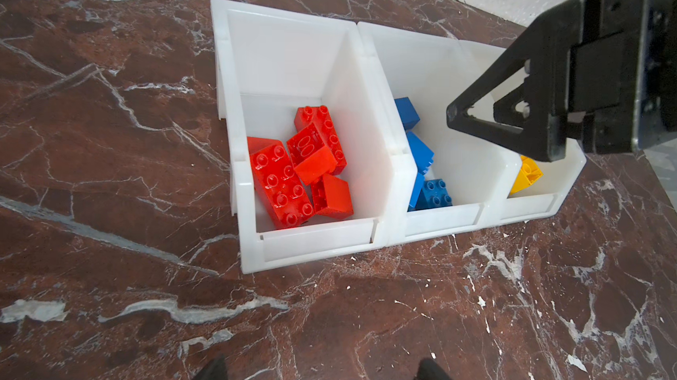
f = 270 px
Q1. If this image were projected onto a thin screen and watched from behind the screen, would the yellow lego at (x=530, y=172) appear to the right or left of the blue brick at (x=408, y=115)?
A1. left

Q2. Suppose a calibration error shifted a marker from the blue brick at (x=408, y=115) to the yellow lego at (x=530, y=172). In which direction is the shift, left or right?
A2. right

